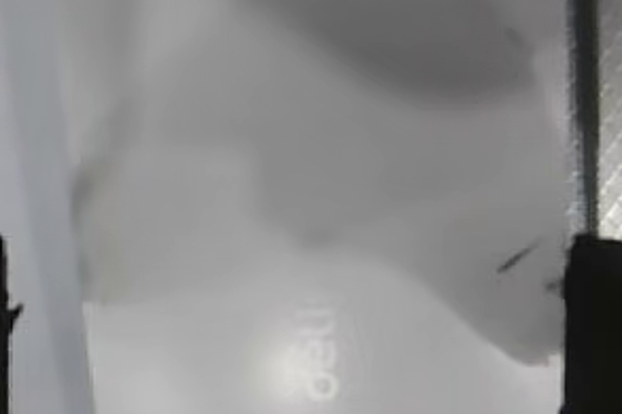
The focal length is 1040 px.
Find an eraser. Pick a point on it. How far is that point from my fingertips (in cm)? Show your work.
Where the fingertips would meet: at (279, 308), depth ≈ 12.1 cm
Eraser: at (319, 194), depth ≈ 13.1 cm
Forward = object depth − fingertip depth = 13.1 − 12.1 = 1.0 cm
Right of the fingertips ≈ 0.5 cm
Down from the fingertips ≈ -1.2 cm
Distance = √(forward² + right² + down²) = √(1.0² + 0.5² + (-1.2)²) = 1.6 cm
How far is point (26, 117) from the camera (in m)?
0.166
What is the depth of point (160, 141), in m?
0.133
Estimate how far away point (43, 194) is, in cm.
17.0
